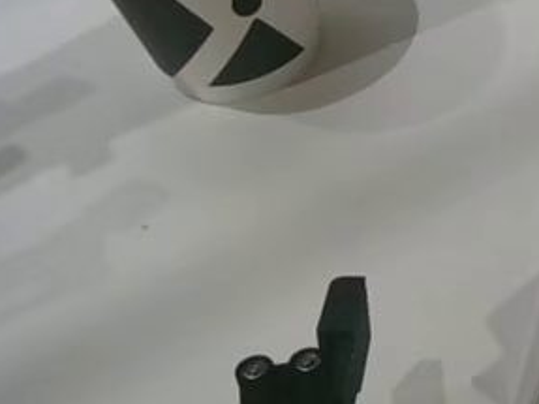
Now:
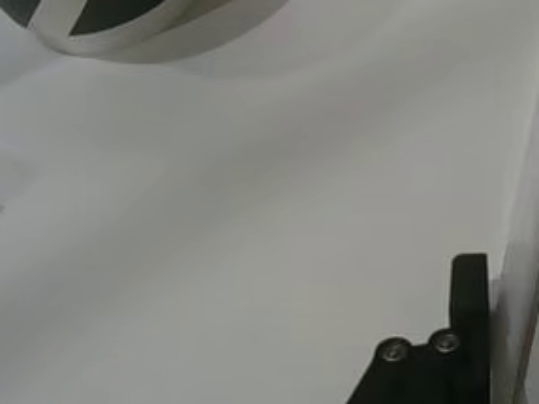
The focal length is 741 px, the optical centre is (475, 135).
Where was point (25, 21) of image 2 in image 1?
[173, 71]
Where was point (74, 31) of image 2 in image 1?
[213, 82]
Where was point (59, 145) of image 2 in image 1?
[192, 177]
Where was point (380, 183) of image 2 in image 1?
[466, 229]
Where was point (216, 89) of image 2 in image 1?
[327, 139]
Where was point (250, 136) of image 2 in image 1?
[356, 181]
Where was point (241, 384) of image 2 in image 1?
hidden
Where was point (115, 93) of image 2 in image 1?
[241, 137]
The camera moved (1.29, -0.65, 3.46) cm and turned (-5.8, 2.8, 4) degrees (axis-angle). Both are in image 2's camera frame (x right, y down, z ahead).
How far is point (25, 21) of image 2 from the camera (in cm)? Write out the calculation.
In image 1: (173, 71)
Lens distortion: too large to triangulate
Depth by eye ≈ 22.6 cm
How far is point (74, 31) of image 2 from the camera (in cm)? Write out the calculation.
In image 1: (213, 82)
Lens distortion: small
With the camera's turn undone = (213, 82) rotated by (5.8, -2.8, -4) degrees = (162, 24)
Disparity in x = 162 − 74 = 88 px
Pixels from centre = 162 − 475 = -313 px
Depth = (focal length × move right − pixels from centre × move ahead) ÷ disparity = (741 × 1.29 − (-313) × 3.46) ÷ 88 = (955.89 − (-1082.98)) ÷ 88 = 2038.87 ÷ 88 = 23.2 cm
